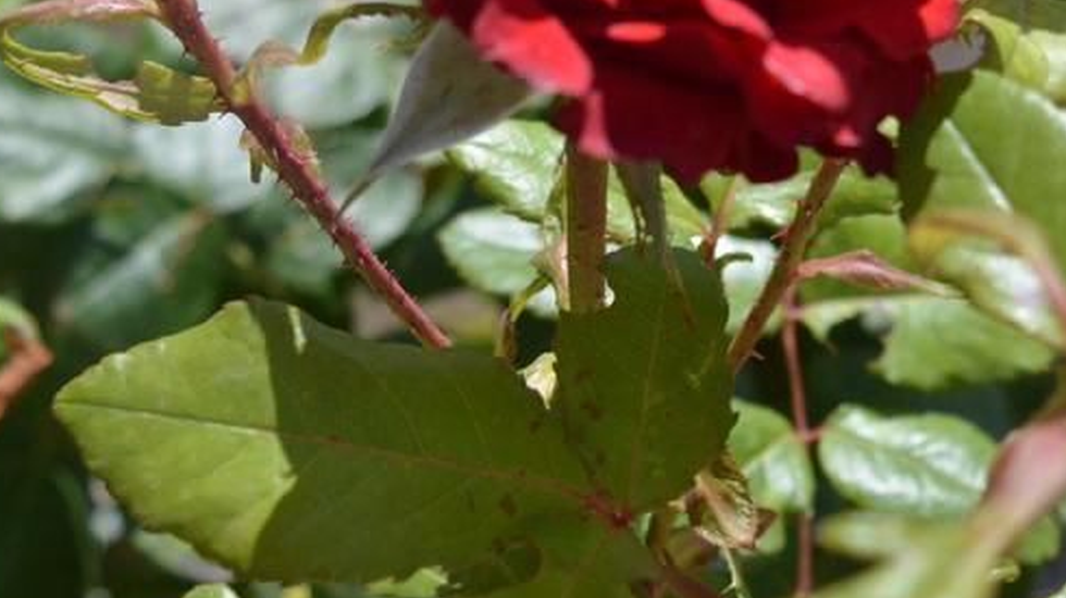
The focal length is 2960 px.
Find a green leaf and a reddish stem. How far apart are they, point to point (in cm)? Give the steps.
Green leaf: at (323, 451), depth ≈ 34.6 cm
Reddish stem: at (190, 14), depth ≈ 35.4 cm
Gap across the image ≈ 5.4 cm
Depth gap = 35.4 − 34.6 = 0.8 cm
Distance = √(gap across the image² + depth gap²) = √(5.4² + 0.8²) = 5.5 cm
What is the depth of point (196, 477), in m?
0.34
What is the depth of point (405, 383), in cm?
34.9
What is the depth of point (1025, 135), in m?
0.33
